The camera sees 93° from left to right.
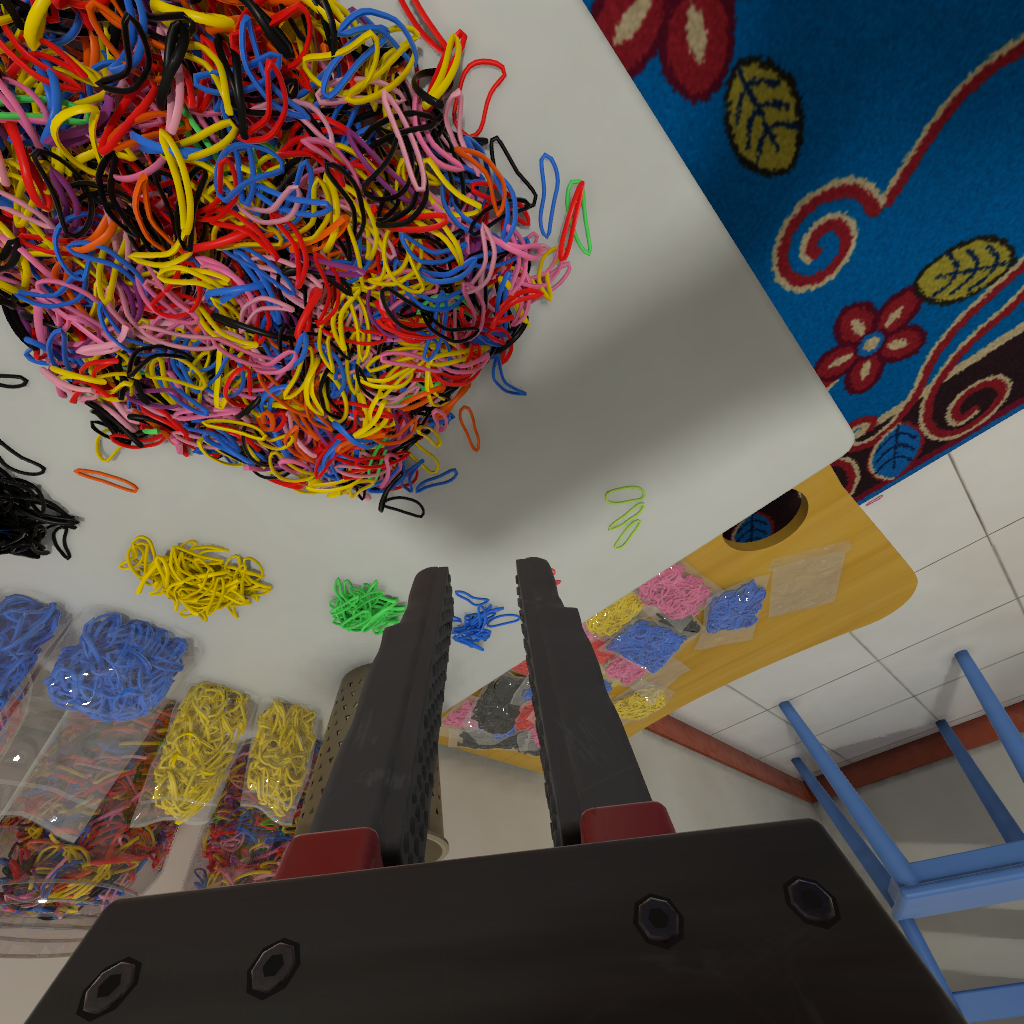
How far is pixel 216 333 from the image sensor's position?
0.640 feet

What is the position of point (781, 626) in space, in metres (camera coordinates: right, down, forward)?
(0.322, 0.137, 0.577)

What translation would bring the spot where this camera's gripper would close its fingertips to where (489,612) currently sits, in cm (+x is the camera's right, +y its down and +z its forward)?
(-0.7, 4.9, 19.1)

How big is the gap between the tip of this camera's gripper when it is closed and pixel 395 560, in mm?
168

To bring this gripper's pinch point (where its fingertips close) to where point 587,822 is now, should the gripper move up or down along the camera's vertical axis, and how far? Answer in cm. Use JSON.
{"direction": "down", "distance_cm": 1.8}

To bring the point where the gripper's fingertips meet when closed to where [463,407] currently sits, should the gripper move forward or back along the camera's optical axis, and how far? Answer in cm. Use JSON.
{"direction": "forward", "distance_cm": 8.3}

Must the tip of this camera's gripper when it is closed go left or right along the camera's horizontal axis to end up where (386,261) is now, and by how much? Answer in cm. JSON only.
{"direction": "left", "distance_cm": 3.7}

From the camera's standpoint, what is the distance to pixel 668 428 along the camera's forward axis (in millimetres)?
271

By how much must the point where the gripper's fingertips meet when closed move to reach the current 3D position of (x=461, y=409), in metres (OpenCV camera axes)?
(-0.017, -0.078, 0.084)

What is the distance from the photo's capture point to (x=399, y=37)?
161 millimetres

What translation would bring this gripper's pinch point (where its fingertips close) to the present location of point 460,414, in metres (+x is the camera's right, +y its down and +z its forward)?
(-0.017, -0.076, 0.085)

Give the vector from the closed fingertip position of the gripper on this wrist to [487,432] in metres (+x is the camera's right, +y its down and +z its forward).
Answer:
(-0.004, -0.068, 0.096)

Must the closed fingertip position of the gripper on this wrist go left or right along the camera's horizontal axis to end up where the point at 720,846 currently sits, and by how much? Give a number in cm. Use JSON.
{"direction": "right", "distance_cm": 3.2}

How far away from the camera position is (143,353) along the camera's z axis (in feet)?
0.64

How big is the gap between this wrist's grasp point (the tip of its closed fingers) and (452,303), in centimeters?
11.7

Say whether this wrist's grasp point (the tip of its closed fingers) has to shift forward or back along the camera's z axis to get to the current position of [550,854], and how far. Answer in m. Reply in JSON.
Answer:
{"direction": "back", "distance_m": 0.112}

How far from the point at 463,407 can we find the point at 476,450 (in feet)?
0.09

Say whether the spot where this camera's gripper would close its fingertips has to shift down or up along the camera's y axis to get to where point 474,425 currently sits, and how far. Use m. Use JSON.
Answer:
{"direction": "up", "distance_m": 0.071}
